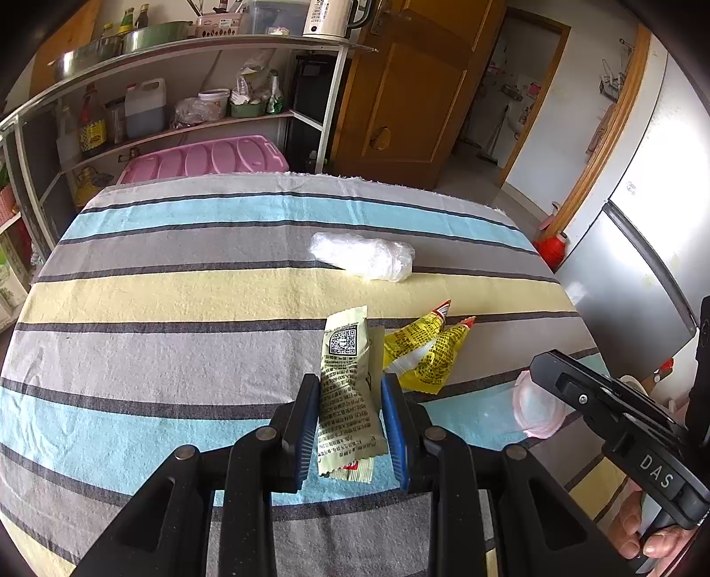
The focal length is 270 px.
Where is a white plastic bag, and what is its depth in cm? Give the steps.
Position in the image: (364, 260)
Endpoints: (309, 246), (412, 266)
Size in the image = √((412 − 309)² + (266 − 246)²) = 105 px
Physical size ≈ 7.5 cm
Distance = focal length × physical size ÷ size in the image = 270 × 7.5 ÷ 105 = 19.3 cm
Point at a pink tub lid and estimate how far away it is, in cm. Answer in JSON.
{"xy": [204, 158], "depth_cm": 65.8}
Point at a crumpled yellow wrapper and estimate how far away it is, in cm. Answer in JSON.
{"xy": [425, 355], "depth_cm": 14.7}
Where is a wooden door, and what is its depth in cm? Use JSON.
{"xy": [408, 89], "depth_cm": 87.8}
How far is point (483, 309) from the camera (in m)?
0.209
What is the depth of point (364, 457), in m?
0.099
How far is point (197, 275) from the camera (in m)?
0.166
